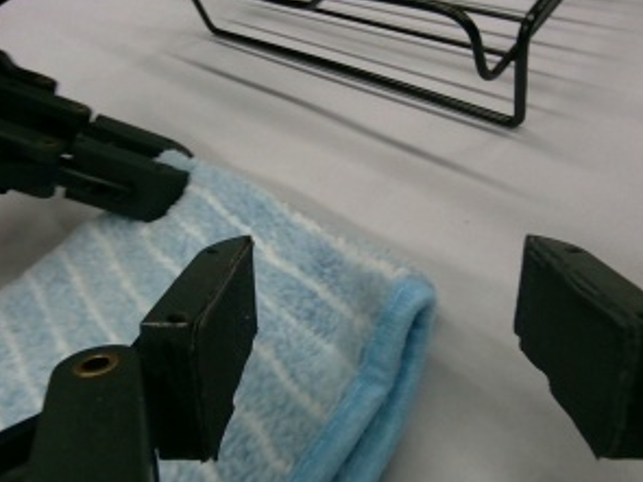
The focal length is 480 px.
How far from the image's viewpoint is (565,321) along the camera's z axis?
8.0cm

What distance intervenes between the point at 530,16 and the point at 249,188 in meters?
0.111

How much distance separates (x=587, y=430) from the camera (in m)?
0.075

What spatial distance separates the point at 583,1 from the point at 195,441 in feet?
0.772

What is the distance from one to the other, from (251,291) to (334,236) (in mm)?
65

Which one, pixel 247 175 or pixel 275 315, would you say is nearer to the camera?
pixel 275 315

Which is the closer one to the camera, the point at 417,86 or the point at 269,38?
the point at 417,86

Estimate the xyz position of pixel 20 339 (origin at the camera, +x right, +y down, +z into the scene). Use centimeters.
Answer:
(-10.8, 3.5, 17.6)

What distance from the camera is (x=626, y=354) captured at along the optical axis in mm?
65

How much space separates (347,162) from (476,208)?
0.186 feet

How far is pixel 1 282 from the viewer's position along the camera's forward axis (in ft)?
0.707

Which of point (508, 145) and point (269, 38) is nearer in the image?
point (508, 145)

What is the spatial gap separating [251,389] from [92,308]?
8.2cm

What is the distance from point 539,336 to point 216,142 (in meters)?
0.176

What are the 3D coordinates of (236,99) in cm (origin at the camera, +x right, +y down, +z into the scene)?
(-4.3, -7.2, 24.1)

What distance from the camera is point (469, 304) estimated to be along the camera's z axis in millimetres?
142

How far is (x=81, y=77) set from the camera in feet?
1.009

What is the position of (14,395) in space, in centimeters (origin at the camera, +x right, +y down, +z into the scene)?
(-10.0, 5.0, 15.9)

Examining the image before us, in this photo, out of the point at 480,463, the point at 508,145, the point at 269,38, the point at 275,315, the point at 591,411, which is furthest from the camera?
the point at 269,38

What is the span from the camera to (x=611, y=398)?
68 millimetres

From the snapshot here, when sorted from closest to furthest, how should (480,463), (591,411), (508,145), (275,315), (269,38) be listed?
(591,411), (480,463), (275,315), (508,145), (269,38)

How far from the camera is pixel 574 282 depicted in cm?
7.8

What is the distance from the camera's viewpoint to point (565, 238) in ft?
0.473
